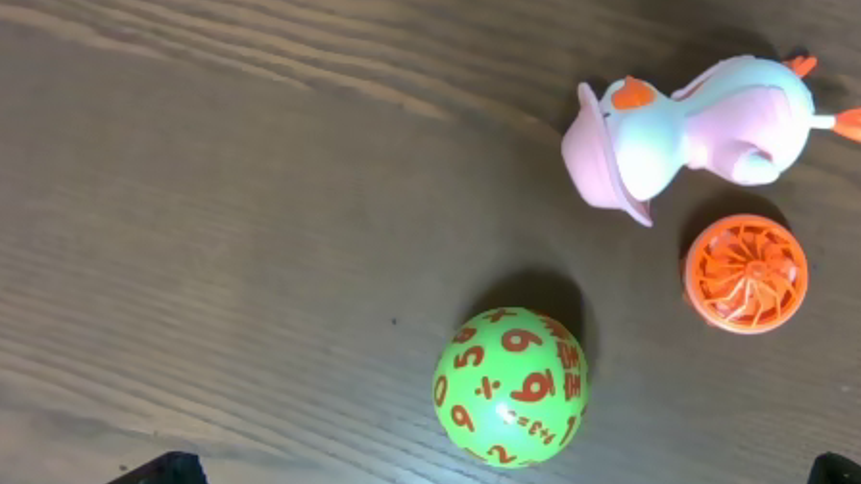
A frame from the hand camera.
(1) Pushing the orange toy away from the green ball: left or right, camera view?
Solution: Right.
(2) If the orange toy tows the green ball behind it, which way is the pair heading in the image, left or right?
Solution: Right.
